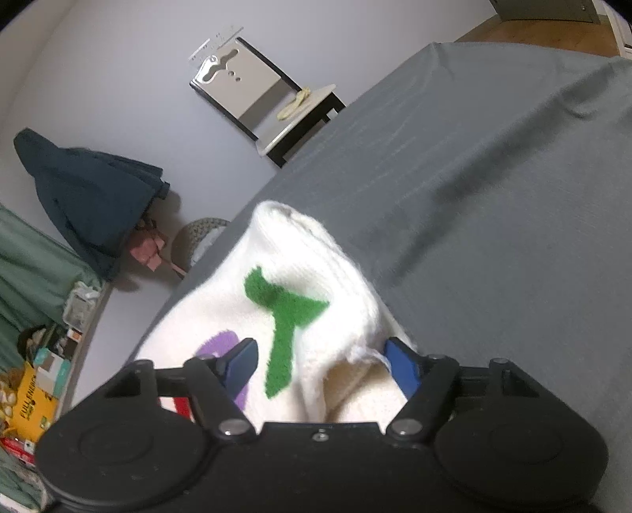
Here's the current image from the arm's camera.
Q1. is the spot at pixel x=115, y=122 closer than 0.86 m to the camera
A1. No.

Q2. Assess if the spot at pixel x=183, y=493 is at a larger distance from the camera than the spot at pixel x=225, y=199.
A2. No.

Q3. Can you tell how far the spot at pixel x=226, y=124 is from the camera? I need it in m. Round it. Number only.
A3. 1.38

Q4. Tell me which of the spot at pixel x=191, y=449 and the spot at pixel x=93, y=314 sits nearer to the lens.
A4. spot at pixel x=191, y=449

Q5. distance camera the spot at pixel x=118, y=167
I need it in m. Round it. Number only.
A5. 1.08

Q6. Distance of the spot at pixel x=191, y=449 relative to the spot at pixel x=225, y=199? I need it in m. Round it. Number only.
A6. 1.70

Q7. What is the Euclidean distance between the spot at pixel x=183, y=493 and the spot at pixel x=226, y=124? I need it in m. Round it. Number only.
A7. 1.65

